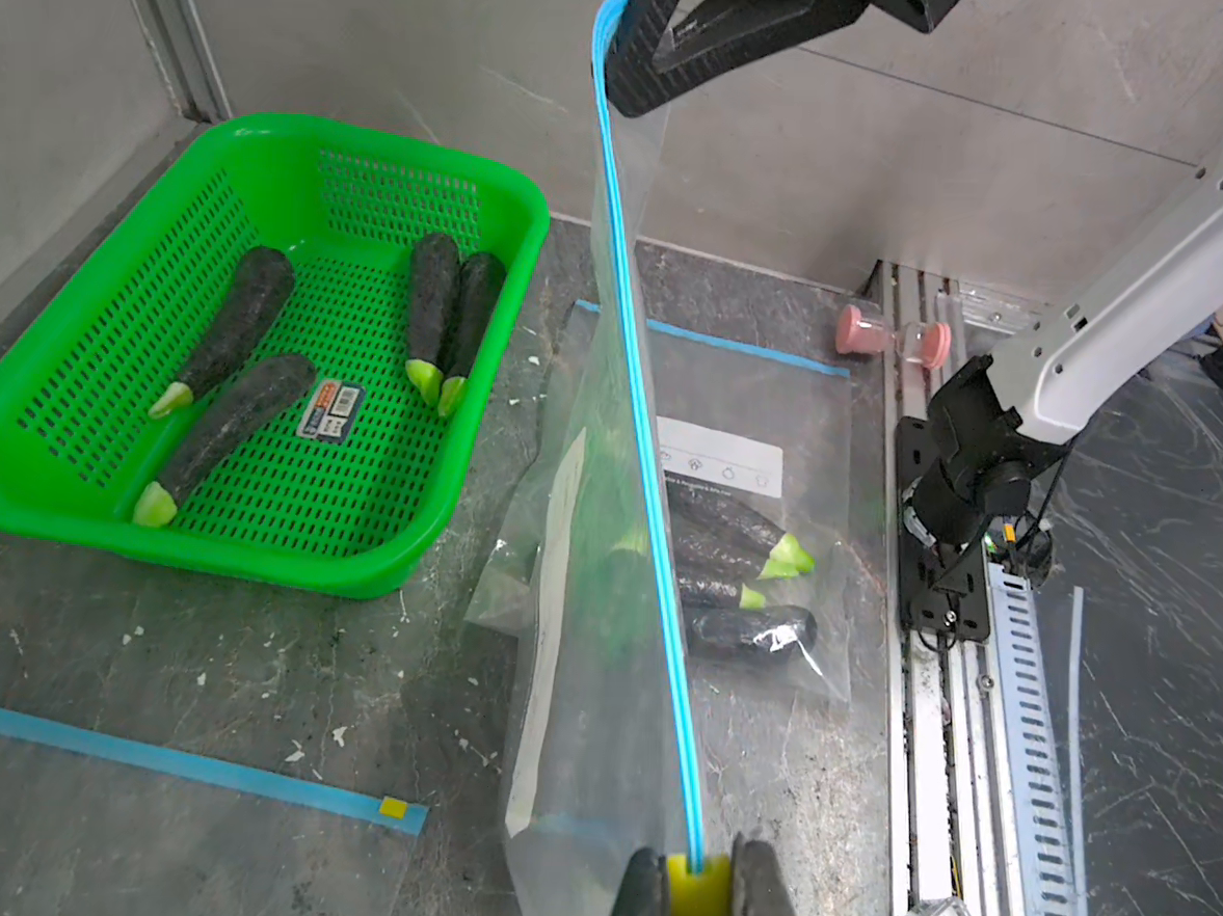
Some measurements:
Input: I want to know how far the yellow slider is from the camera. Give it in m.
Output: roughly 0.083 m
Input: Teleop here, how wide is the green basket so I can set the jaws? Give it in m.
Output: roughly 0.270 m
